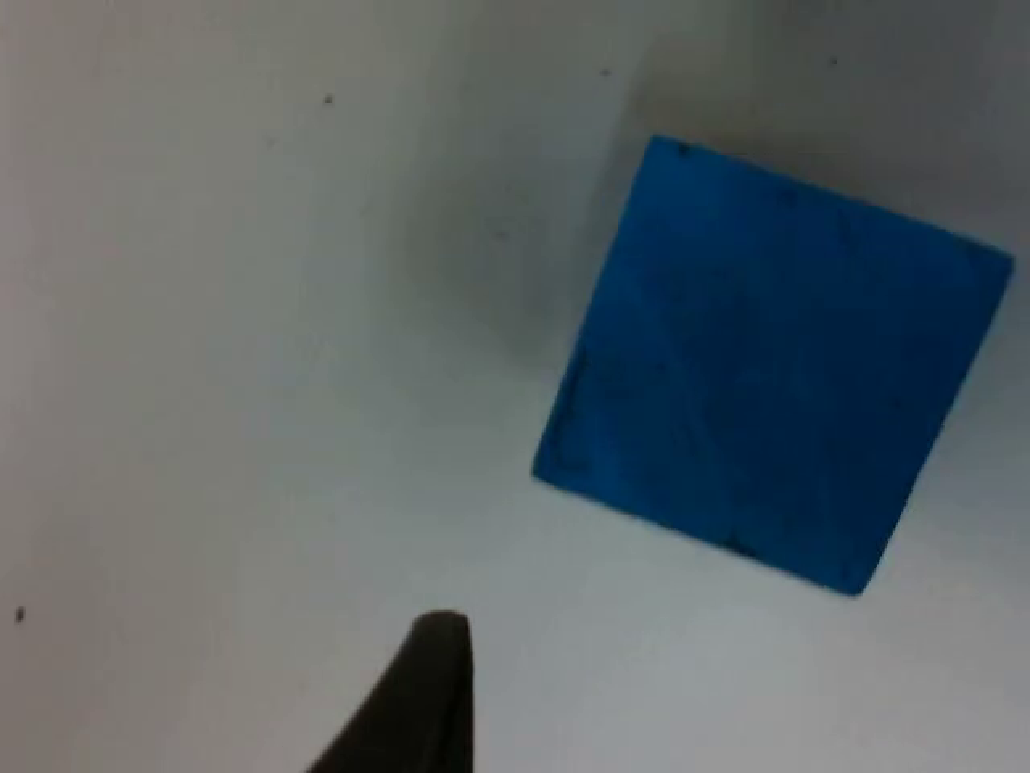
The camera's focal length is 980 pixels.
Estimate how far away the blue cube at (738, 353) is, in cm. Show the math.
Physical size ≈ 4.9 cm
Edge pixels: (592, 300), (939, 428)
Size in pixels = √((939 − 592)² + (428 − 300)²) = 370 px
Distance from the camera = focal length × physical size ÷ size in pixels = 980 × 4.9 ÷ 370 = 13.0 cm
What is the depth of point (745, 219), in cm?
13.0
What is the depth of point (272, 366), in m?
0.196
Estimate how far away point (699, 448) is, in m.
0.137
